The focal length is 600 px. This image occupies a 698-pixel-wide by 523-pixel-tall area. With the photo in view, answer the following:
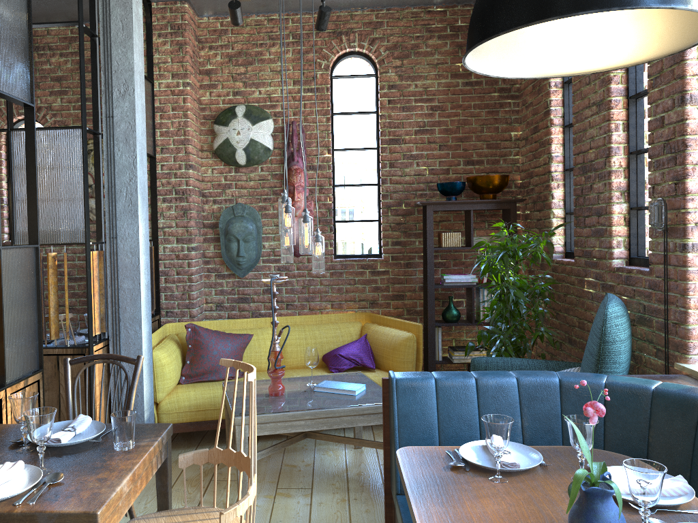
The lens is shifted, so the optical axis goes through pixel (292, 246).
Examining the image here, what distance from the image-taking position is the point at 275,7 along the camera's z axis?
498 centimetres

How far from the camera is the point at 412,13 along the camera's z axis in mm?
5012

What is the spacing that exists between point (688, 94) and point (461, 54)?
254cm

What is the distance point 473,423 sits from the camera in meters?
2.49

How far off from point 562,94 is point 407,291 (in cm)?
191

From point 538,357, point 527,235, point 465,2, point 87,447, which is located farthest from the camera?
point 465,2

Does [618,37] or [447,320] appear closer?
[618,37]

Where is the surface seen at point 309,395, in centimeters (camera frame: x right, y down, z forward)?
(10, 87, 347)

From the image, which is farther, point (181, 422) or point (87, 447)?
point (181, 422)

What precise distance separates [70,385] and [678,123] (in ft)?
9.82

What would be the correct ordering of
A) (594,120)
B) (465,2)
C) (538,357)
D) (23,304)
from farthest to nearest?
(465,2) > (538,357) > (594,120) > (23,304)

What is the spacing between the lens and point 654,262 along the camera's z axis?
9.61ft

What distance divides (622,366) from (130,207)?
109 inches

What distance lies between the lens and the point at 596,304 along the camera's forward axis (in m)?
3.59

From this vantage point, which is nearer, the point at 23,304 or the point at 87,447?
the point at 87,447

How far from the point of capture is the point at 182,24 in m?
4.78

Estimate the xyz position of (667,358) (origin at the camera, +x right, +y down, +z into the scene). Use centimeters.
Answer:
(177, 53, 282)

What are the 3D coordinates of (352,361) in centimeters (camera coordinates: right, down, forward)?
(46, 88, 454)

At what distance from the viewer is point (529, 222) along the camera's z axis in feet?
15.6

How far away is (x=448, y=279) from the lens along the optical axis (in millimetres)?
4744

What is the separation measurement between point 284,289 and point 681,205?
310cm

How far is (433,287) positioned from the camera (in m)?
4.71

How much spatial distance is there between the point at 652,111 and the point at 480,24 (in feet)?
6.83
